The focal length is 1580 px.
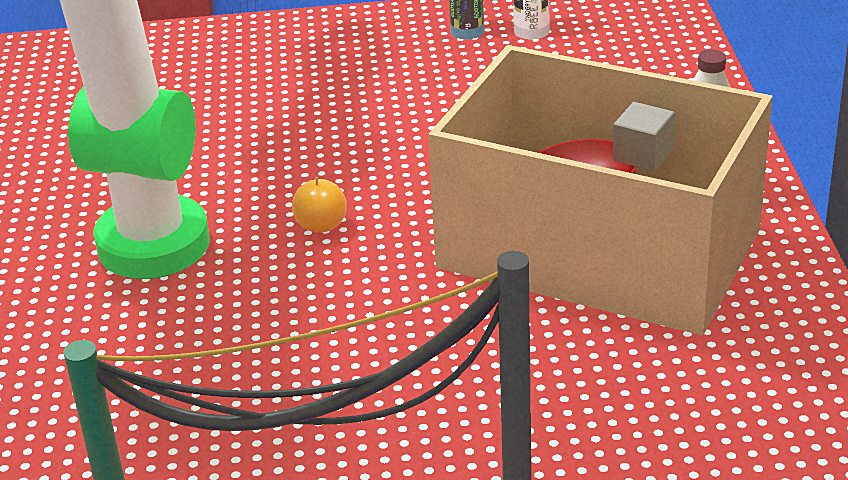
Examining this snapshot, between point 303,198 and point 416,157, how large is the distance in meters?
0.199

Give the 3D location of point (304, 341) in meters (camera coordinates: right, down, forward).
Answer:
(-0.122, 0.104, 1.615)

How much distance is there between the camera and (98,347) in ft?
5.325

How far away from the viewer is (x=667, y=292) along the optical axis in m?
1.581

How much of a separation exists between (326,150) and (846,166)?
0.907 m

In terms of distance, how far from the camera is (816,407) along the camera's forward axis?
4.914 ft

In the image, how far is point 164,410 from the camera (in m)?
1.282

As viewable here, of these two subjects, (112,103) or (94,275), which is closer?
(112,103)

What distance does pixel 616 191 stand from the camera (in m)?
1.540

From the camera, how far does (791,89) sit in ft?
11.232

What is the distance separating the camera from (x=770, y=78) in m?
3.465

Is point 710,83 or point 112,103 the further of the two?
point 710,83

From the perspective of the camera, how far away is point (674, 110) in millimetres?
1689

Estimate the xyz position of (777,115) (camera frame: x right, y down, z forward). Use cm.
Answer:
(74.8, -26.3, 334.0)

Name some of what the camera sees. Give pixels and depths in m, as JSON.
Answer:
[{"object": "block", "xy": [643, 136], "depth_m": 1.628}]

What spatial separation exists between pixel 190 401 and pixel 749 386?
562 millimetres

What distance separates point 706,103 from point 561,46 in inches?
17.80
